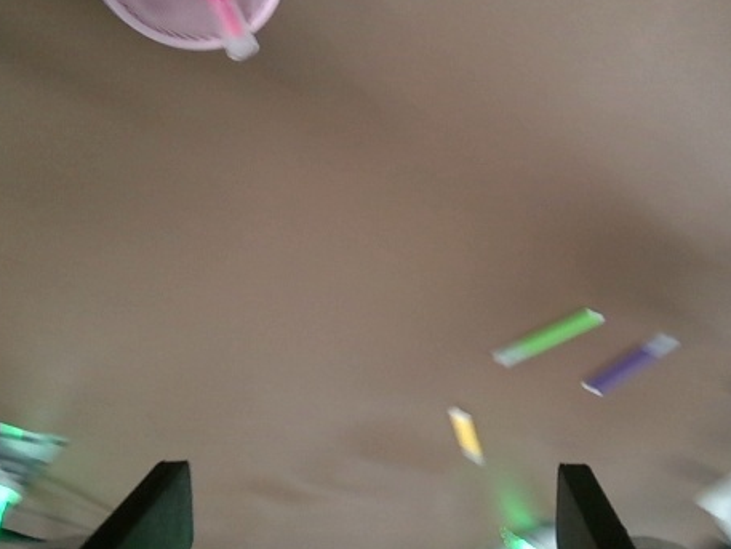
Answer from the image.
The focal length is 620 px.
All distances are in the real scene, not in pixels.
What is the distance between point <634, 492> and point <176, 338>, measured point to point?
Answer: Estimated: 89.8 cm.
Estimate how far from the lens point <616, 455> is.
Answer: Approximately 99.0 cm.
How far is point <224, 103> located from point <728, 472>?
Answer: My estimate is 117.4 cm.
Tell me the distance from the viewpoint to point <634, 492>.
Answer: Looks like 110.7 cm.
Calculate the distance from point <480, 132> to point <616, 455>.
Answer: That's roughly 70.8 cm.
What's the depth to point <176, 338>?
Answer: Approximately 60.8 cm.
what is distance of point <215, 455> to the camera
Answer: The depth is 76.2 cm.
